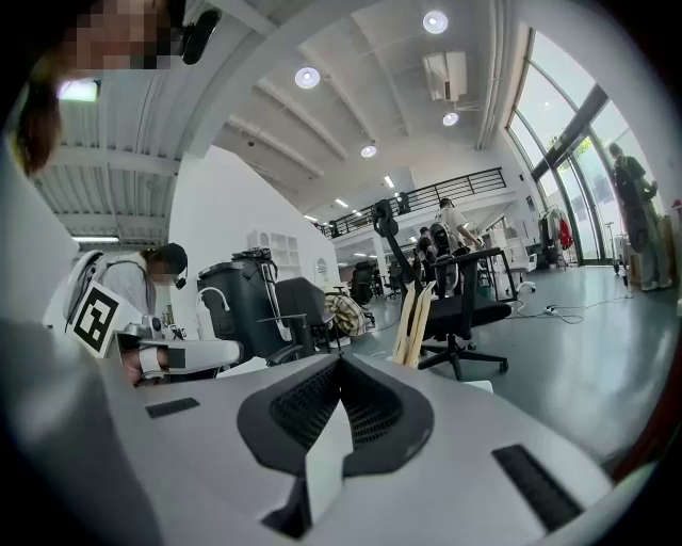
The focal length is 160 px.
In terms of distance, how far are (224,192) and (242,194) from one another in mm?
375

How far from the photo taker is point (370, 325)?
2414mm

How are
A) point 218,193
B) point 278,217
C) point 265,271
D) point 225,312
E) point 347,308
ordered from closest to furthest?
point 225,312 → point 265,271 → point 347,308 → point 218,193 → point 278,217

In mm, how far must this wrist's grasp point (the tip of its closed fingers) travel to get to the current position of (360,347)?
1715

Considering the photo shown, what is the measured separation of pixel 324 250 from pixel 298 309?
3345 mm

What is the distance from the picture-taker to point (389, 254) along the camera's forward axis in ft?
20.014

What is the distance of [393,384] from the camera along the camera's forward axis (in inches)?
2.59

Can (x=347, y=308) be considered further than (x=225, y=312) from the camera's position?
Yes

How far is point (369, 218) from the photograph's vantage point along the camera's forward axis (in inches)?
244.77

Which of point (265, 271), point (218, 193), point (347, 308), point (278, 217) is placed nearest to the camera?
point (265, 271)

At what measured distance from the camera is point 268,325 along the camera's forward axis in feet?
4.098

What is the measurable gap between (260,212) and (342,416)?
3236 mm

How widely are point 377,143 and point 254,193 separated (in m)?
5.210

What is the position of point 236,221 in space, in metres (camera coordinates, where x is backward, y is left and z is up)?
(-2.189, 1.672, 0.834)

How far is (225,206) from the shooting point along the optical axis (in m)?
2.032

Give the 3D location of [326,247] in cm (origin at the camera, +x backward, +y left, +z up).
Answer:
(-459.3, 47.1, 76.7)

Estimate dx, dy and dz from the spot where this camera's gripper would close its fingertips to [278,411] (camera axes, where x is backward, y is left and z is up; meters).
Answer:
(0.050, 0.022, -0.008)

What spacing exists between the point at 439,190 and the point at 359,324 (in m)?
5.561

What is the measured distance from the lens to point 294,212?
362.1 centimetres

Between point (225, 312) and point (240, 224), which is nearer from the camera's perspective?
point (225, 312)

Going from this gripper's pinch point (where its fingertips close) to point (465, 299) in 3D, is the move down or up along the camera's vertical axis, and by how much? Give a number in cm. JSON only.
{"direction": "down", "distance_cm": 5.3}

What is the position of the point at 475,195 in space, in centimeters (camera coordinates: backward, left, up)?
(-389.4, -414.3, 246.3)

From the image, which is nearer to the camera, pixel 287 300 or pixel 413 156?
pixel 287 300

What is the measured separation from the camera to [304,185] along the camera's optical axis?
266.56 inches

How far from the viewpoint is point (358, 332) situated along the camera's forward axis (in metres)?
1.666

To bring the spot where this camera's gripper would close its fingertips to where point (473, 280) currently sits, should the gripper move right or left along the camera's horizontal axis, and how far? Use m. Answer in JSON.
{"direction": "right", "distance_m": 0.564}

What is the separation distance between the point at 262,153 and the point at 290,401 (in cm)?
671.9
